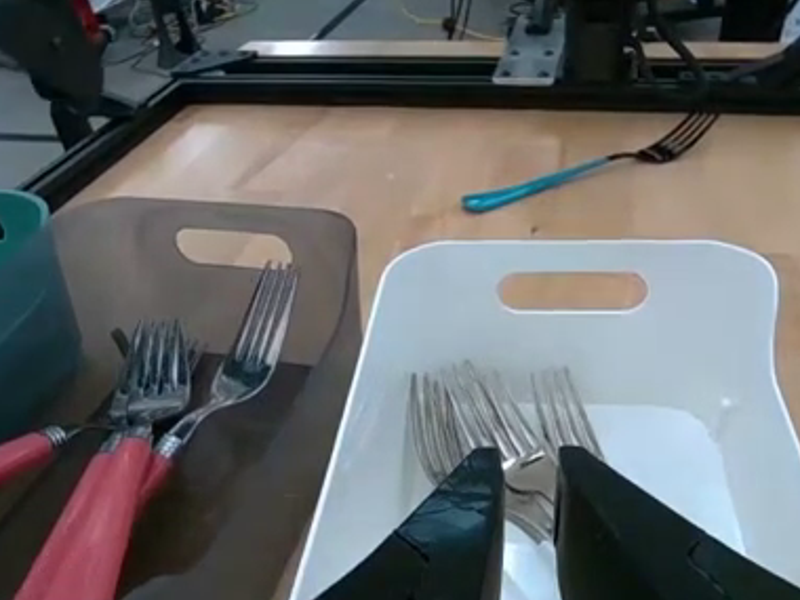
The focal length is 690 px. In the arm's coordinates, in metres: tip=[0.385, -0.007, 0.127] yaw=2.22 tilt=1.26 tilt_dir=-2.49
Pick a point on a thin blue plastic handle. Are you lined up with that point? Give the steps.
Thin blue plastic handle: pixel (478, 203)
Going straight down, the gripper lands: below the picture
Gap right in the picture ≈ 0.001 m
Gap up in the picture ≈ 0.340 m
Picture right, in the arm's axes = (cos(yaw), sin(yaw)) = (cos(2.22), sin(2.22)) = (-0.605, 0.797)
Picture up, in the arm's axes = (-sin(yaw), cos(yaw)) = (-0.797, -0.605)
Move = gap right × picture right + gap up × picture up = 0.001 × (-0.605, 0.797) + 0.340 × (-0.797, -0.605) = (-0.272, -0.205) m
Goal = tip + move = (0.385, -0.007) + (-0.272, -0.205) = (0.113, -0.212) m
Distance to move = √((-0.272)² + (-0.205)²) = 0.341 m
Lined up (within 0.02 m)? 0.341 ≥ 0.02, so no
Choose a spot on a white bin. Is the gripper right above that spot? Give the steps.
White bin: pixel (670, 361)
Going straight down, the gripper lands: below the picture
Gap right in the picture ≈ 0.075 m
Gap up in the picture ≈ 0.152 m
Picture right, in the arm's axes = (cos(yaw), sin(yaw)) = (cos(2.22), sin(2.22)) = (-0.605, 0.797)
Picture up, in the arm's axes = (-sin(yaw), cos(yaw)) = (-0.797, -0.605)
Move = gap right × picture right + gap up × picture up = 0.075 × (-0.605, 0.797) + 0.152 × (-0.797, -0.605) = (-0.167, -0.032) m
Goal = tip + move = (0.385, -0.007) + (-0.167, -0.032) = (0.218, -0.039) m
Distance to move = √((-0.167)² + (-0.032)²) = 0.170 m
Lined up (within 0.02 m)? 0.170 ≥ 0.02, so no
